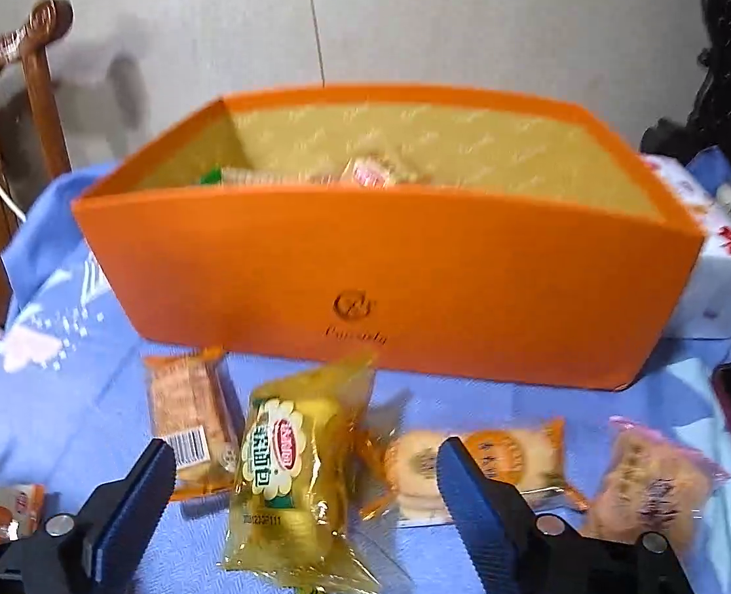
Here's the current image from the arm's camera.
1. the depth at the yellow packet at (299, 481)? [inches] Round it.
It's roughly 5 in from the lens.
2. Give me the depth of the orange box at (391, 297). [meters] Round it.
The camera is 0.19 m from the orange box at (391, 297).
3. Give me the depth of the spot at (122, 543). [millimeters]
Close to 61 mm.
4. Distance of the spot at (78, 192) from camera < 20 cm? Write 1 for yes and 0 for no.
0
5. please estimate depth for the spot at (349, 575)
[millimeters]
Around 133 mm.
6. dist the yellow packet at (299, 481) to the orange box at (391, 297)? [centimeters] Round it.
approx 9 cm
